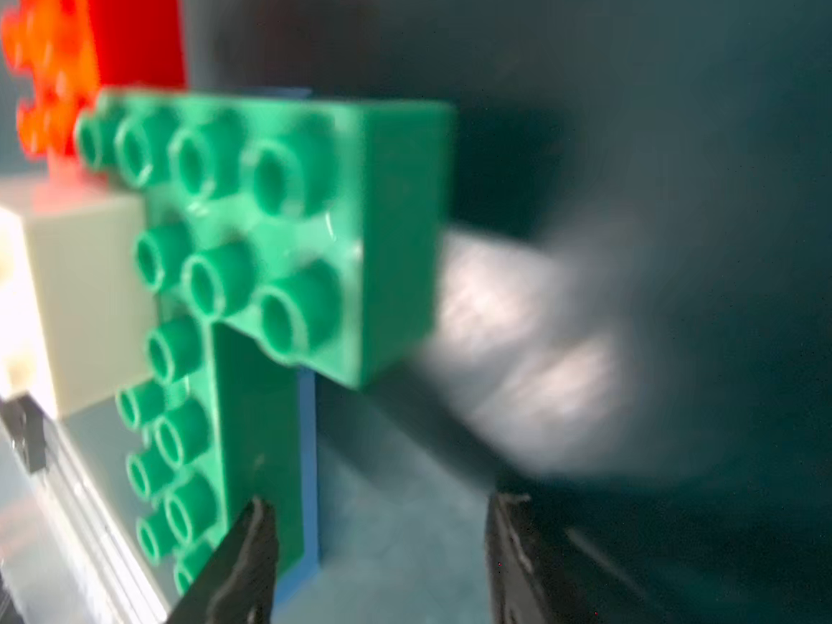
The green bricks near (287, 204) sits 0.07 metres from the gripper's fingertips.
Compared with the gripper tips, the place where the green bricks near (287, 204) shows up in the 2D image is higher.
